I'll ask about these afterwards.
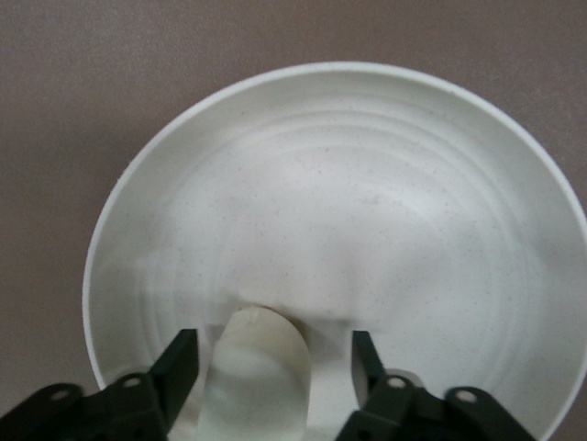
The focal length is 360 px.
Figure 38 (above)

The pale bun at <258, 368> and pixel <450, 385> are 95 mm apart.
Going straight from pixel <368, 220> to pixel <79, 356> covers 153 mm.
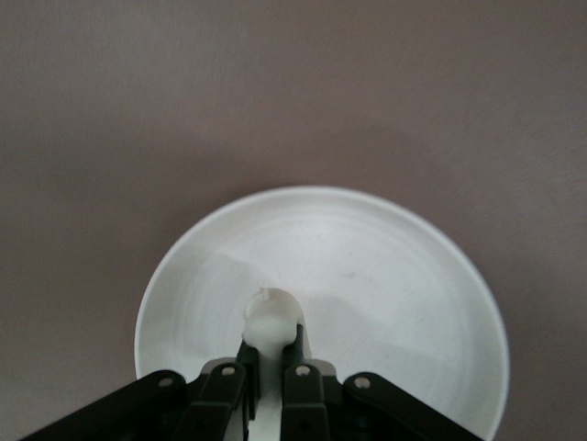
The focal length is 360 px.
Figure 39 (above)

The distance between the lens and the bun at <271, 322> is 137 mm.
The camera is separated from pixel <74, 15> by 196 mm.
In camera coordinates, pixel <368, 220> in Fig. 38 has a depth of 147 mm.
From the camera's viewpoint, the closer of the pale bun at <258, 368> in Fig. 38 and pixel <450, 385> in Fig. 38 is the pale bun at <258, 368> in Fig. 38.
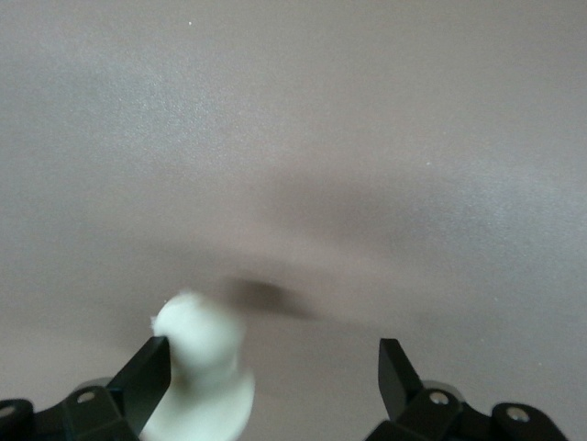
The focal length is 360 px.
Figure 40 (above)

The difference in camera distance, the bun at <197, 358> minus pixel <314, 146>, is -31 mm.
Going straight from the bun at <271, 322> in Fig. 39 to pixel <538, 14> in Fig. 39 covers 190 mm.
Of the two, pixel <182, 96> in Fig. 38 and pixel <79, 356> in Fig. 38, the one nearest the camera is pixel <182, 96> in Fig. 38.
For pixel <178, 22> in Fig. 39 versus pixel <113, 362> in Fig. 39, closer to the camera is pixel <178, 22> in Fig. 39.
